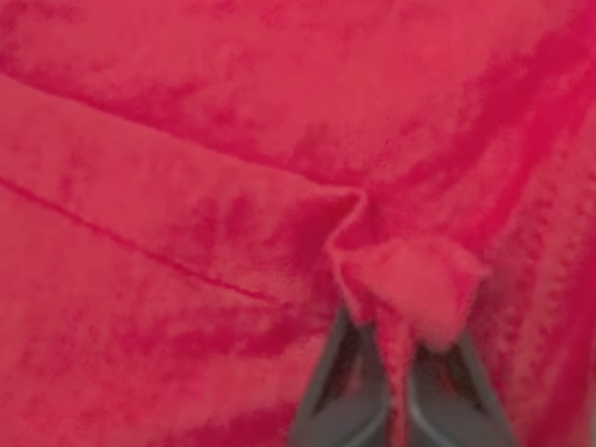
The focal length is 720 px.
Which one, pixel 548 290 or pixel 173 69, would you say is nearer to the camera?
pixel 548 290

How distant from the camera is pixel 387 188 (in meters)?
0.103

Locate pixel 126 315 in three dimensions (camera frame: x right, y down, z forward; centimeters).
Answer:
(-2.4, 1.3, 10.5)

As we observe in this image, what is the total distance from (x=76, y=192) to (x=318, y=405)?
0.051 metres

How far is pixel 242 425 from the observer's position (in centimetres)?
9.8

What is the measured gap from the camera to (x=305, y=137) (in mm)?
108

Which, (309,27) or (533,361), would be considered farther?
(309,27)

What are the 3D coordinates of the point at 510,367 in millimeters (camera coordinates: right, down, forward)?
(28, 19, 92)

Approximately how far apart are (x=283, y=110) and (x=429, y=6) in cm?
2.8

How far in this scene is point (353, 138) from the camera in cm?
10.6

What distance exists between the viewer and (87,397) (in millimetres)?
103

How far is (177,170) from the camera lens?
0.107 meters

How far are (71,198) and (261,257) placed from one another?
30 millimetres

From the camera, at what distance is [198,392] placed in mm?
100

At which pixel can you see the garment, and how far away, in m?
(38, 185), 0.112 m

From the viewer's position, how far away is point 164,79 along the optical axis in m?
0.114

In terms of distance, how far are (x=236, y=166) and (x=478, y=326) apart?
0.136ft
